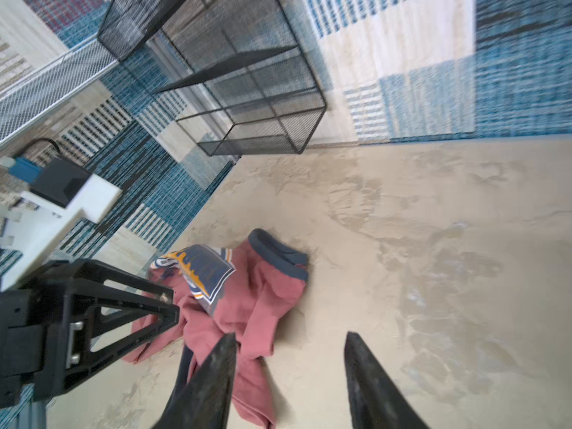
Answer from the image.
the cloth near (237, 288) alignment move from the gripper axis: left: 7.0 centimetres / down: 15.6 centimetres
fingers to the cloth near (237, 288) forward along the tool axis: 19.7 centimetres
